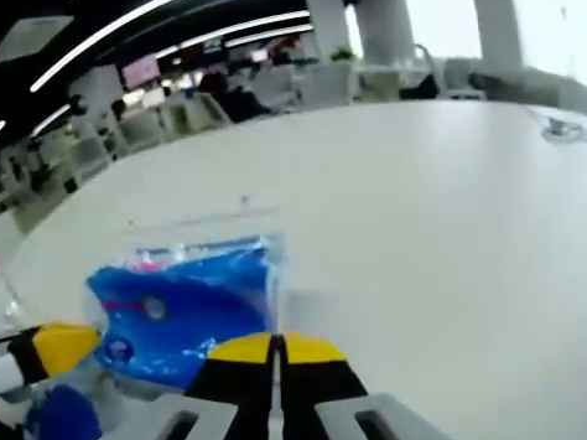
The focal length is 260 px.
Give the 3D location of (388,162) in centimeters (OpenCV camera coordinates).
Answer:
(14.5, -8.6, 37.6)

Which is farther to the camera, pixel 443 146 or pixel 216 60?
pixel 216 60

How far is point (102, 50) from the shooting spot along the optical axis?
3.373 meters

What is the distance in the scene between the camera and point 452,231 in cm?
22.7

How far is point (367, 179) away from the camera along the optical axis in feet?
1.126

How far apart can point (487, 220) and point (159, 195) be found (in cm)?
50.6

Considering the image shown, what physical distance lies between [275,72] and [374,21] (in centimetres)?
322.4

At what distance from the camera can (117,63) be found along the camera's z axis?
3731mm

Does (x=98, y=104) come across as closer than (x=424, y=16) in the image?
No

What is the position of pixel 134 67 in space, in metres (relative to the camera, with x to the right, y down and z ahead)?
(-2.039, -2.015, 2.545)

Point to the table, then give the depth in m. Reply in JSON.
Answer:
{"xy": [458, 238], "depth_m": 0.217}

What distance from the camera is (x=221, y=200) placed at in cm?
36.7

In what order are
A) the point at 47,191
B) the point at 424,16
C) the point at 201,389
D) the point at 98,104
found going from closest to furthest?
1. the point at 201,389
2. the point at 424,16
3. the point at 47,191
4. the point at 98,104

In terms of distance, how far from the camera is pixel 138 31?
11.362 feet

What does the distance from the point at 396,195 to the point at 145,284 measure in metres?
0.275

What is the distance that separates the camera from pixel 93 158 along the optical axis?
2188mm

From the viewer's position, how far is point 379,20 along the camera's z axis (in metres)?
3.638

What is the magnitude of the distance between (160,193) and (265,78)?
7.847 feet
